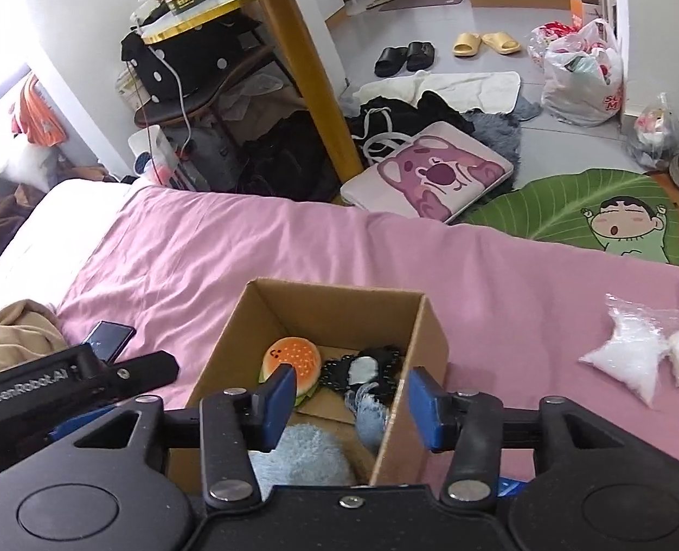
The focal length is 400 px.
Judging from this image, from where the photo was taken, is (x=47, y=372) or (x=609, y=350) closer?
(x=47, y=372)

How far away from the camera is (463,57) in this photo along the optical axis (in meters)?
1.478

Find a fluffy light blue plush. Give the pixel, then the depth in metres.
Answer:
[305, 456], 0.230 metres

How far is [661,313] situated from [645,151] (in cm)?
89.6

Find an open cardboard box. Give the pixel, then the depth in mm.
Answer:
[397, 307], 277 mm

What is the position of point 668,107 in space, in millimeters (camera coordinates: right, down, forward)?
(827, -429, 694)

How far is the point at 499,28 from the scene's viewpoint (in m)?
1.574

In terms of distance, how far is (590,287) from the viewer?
0.297 metres

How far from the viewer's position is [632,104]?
0.863 meters

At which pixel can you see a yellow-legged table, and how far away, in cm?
(307,77), 82.4 cm

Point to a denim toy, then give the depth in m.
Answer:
(372, 421), 0.260 m

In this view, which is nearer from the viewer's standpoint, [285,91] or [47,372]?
[47,372]

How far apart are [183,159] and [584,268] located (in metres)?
1.206

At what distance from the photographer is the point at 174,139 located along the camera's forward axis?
1192 mm

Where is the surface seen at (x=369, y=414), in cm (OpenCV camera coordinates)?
(2.0, 9.5, 26.3)

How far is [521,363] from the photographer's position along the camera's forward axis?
0.937ft

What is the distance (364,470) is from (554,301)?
0.673ft

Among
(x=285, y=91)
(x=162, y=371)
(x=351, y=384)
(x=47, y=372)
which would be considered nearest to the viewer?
(x=47, y=372)

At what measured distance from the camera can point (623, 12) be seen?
27.85 inches

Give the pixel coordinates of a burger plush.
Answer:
(292, 358)

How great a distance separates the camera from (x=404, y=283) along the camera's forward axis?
36.9 centimetres

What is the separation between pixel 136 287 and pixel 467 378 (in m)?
0.449
